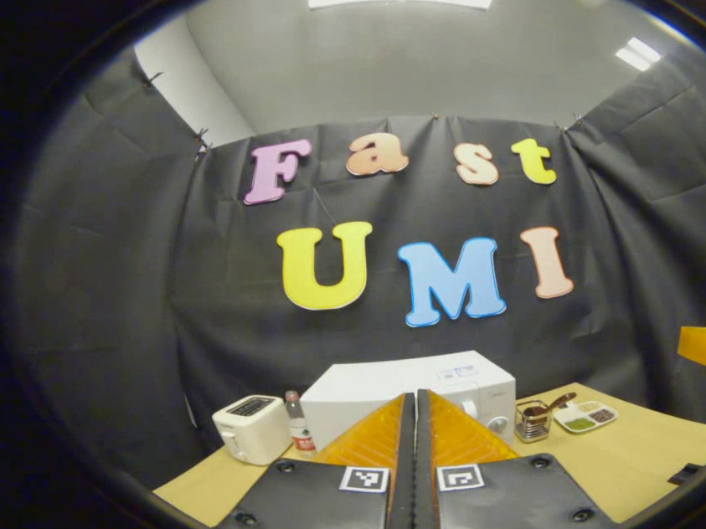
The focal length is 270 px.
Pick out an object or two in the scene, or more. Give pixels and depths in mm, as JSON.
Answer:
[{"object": "microwave", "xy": [412, 383], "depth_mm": 488}, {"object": "metal cup", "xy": [533, 422], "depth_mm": 414}, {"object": "divided dish", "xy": [584, 417], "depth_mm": 394}, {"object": "toaster", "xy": [252, 428], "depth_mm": 499}]

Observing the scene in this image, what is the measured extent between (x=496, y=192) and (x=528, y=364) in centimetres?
78.0

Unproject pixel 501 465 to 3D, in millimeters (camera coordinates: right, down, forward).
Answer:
(42, 74, 52)

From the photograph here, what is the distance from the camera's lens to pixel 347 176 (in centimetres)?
105.2

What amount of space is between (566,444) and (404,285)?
0.752 m

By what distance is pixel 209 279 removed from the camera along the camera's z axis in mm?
962

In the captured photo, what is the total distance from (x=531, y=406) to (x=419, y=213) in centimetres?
81.4

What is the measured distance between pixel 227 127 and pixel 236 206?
1867 mm

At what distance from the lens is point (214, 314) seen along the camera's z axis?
3.021 feet

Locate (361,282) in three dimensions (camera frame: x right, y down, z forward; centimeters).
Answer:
(2.7, 6.8, 89.5)

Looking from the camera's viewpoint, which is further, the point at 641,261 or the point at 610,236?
the point at 610,236

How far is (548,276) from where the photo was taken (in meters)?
0.801

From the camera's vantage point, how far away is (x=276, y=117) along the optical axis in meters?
2.500

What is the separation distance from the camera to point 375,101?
2231 millimetres

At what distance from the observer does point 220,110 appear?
198.8 cm

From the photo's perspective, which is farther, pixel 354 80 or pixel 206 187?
pixel 354 80

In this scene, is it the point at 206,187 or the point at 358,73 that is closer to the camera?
the point at 206,187

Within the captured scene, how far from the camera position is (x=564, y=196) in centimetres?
88.5
